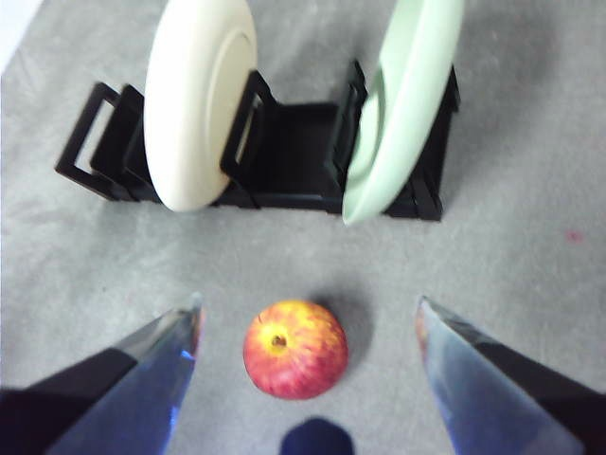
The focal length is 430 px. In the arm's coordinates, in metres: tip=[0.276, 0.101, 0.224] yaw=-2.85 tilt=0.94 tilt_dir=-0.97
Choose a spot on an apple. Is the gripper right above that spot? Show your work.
Apple: pixel (295, 343)
Spot straight below the gripper: (420, 397)
Offset right in the image ≈ -0.068 m
Offset up in the image ≈ 0.028 m
Image right, in the arm's axes = (cos(yaw), sin(yaw)) = (cos(-2.85), sin(-2.85)) = (-0.958, -0.287)
Image up, in the arm's axes = (-sin(yaw), cos(yaw)) = (0.287, -0.958)
Move = offset right × image right + offset up × image up = -0.068 × (-0.958, -0.287) + 0.028 × (0.287, -0.958) = (0.073, -0.007) m
Target = tip + move = (0.276, 0.101) + (0.073, -0.007) = (0.349, 0.094) m
Distance to move = √(0.073² + (-0.007)²) = 0.073 m
Lined up (within 0.02 m)? 0.073 ≥ 0.02, so no
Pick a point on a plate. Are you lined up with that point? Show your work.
Plate: pixel (203, 59)
Spot straight below the gripper: (420, 397)
Offset right in the image ≈ -0.096 m
Offset up in the image ≈ 0.199 m
Image right, in the arm's axes = (cos(yaw), sin(yaw)) = (cos(-2.85), sin(-2.85)) = (-0.958, -0.287)
Image up, in the arm's axes = (-sin(yaw), cos(yaw)) = (0.287, -0.958)
Move = offset right × image right + offset up × image up = -0.096 × (-0.958, -0.287) + 0.199 × (0.287, -0.958) = (0.149, -0.163) m
Target = tip + move = (0.276, 0.101) + (0.149, -0.163) = (0.425, -0.062) m
Distance to move = √(0.149² + (-0.163)²) = 0.221 m
Lined up (within 0.02 m)? 0.221 ≥ 0.02, so no
